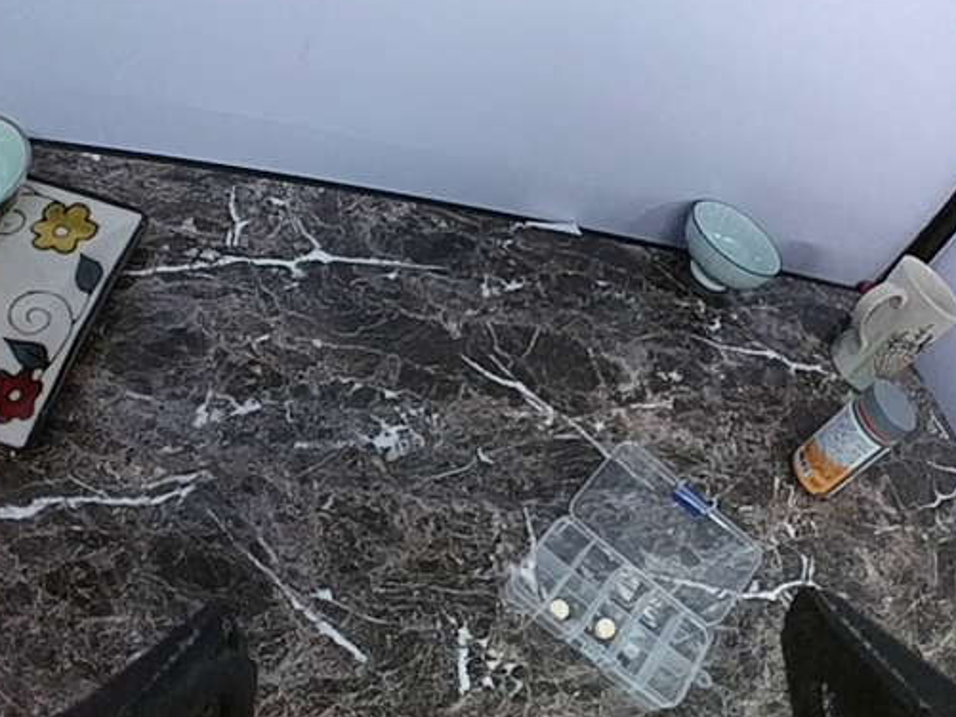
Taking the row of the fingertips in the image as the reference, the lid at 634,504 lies above it.
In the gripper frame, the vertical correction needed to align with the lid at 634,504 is 22 cm down.
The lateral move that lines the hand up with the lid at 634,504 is 8 cm right.
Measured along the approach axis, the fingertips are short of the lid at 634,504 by 28 cm.
